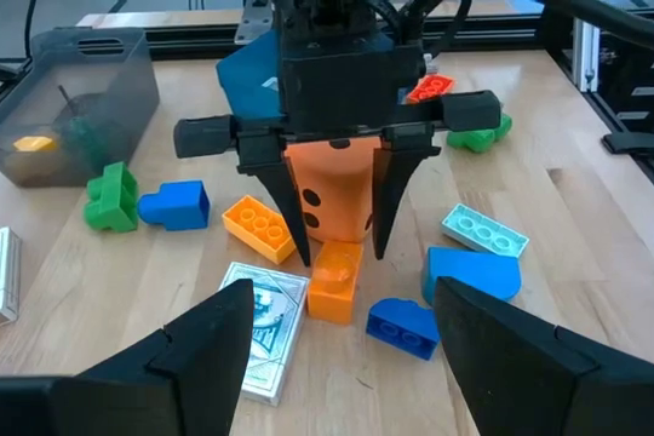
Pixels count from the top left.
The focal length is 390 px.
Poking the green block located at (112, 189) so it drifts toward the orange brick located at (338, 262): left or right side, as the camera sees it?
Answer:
left
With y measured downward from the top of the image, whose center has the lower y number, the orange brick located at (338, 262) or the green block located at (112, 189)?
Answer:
the green block
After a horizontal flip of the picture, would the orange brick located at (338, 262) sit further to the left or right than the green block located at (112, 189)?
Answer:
left
